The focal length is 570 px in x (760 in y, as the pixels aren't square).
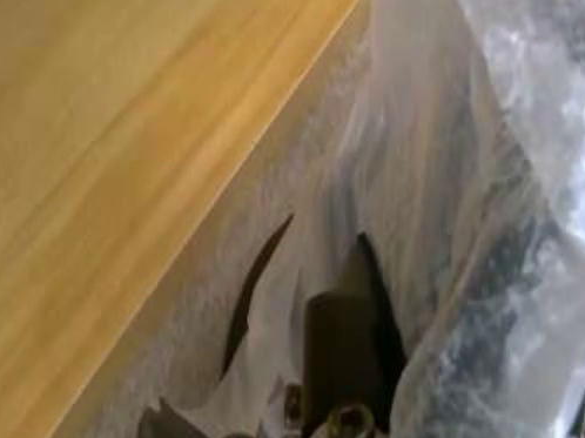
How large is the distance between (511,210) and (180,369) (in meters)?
0.317

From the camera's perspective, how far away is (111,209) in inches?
11.92

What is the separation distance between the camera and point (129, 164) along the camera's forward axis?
1.030 ft

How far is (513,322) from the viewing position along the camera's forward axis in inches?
3.49

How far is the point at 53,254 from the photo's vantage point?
0.287 metres

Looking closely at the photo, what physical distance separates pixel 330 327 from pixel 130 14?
264 mm

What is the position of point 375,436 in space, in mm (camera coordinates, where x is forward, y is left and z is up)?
(106, -16, -31)

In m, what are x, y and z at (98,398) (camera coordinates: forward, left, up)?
(0.327, 0.111, -0.077)

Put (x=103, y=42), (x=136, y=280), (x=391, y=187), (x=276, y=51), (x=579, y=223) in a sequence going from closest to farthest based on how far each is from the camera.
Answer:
(x=579, y=223) → (x=391, y=187) → (x=136, y=280) → (x=103, y=42) → (x=276, y=51)

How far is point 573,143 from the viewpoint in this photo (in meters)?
0.093

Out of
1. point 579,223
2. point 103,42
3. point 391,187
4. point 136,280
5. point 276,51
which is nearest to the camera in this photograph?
point 579,223

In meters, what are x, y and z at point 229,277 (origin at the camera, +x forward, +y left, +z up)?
(0.410, 0.044, -0.032)

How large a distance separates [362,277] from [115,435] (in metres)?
0.275

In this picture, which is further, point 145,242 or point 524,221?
point 145,242

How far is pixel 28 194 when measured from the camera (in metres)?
0.292

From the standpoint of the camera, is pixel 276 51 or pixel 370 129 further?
pixel 276 51

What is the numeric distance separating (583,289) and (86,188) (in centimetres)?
26.4

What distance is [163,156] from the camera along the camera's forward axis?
12.68 inches

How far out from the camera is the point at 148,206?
310 millimetres

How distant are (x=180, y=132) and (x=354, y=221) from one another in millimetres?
207

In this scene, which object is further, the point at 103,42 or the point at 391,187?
the point at 103,42

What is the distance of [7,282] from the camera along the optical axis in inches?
10.86

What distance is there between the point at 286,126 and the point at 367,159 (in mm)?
274
